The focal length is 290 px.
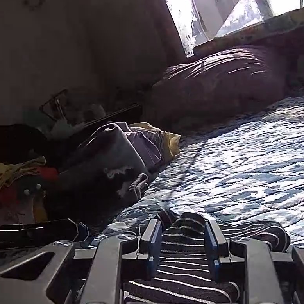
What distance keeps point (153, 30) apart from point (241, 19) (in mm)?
700

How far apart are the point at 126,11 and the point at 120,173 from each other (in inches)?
74.16

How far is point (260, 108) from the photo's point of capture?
117.8 centimetres

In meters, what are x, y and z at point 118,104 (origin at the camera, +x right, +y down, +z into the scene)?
(-0.247, -0.344, 2.111)

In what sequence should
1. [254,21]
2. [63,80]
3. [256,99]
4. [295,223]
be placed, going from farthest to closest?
[63,80] → [254,21] → [256,99] → [295,223]

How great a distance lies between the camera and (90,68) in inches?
95.03

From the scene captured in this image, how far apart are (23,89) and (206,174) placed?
70.61 inches

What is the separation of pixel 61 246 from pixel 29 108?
82.53 inches

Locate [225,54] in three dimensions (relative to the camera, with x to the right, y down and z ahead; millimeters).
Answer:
(379, -515, 1437)

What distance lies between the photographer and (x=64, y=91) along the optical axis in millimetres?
2055

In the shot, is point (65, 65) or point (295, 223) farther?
point (65, 65)

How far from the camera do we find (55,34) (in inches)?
87.79

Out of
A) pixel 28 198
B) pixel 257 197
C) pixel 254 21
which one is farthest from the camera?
pixel 254 21

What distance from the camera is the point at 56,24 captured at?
2248 mm

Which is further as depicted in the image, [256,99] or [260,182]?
[256,99]

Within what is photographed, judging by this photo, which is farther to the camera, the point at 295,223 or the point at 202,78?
the point at 202,78

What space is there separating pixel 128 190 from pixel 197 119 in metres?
0.777

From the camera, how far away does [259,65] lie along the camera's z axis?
126.3 cm

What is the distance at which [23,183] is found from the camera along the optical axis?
2.038 feet

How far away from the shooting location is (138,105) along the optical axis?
1.851 metres

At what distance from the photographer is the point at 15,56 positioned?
1957 millimetres

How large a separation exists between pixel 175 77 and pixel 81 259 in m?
1.388

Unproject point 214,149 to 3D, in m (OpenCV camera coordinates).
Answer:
(0.178, -0.006, 0.819)
